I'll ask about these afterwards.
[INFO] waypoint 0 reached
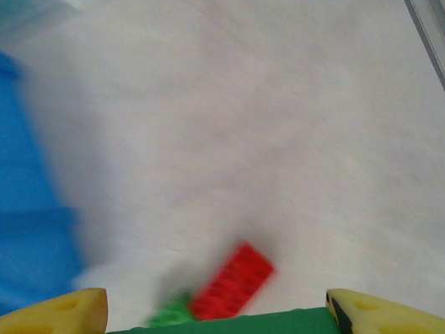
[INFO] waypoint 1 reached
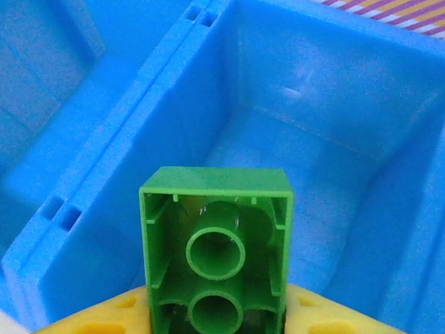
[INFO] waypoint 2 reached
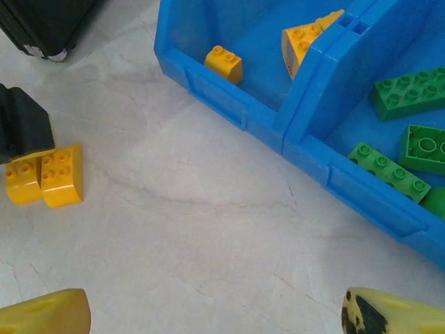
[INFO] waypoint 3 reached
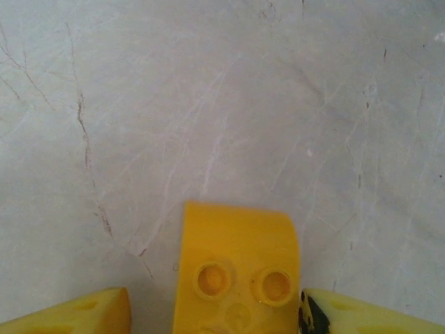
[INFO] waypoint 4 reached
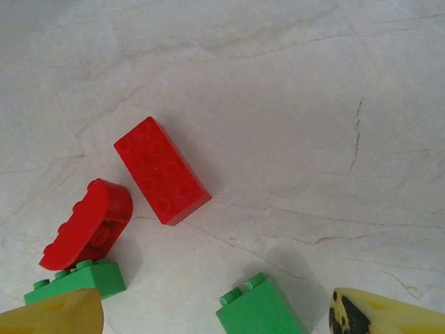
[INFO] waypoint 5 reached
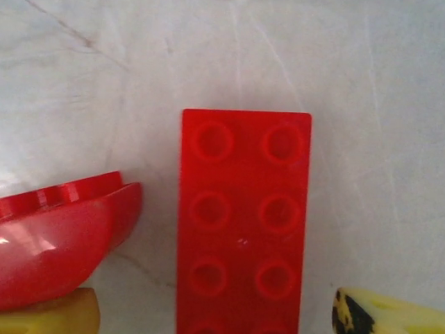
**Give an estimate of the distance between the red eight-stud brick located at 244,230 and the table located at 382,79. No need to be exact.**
6 cm

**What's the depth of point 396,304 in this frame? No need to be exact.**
8 cm

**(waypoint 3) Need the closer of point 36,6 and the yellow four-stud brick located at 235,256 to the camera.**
The yellow four-stud brick located at 235,256

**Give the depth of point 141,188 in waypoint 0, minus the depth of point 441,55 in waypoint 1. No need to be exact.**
9 cm

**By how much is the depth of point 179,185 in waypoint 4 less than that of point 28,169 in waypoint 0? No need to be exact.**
6 cm

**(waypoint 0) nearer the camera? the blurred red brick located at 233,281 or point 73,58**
The blurred red brick located at 233,281

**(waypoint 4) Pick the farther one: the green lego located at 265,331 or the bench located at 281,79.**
The bench

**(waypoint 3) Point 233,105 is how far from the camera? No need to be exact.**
12 cm

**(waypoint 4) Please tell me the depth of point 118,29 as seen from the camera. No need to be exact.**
26 cm

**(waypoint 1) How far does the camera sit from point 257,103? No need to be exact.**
27 cm

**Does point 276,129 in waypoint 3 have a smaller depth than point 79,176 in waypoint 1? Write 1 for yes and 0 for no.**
1

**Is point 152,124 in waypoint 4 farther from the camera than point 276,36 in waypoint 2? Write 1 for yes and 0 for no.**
0

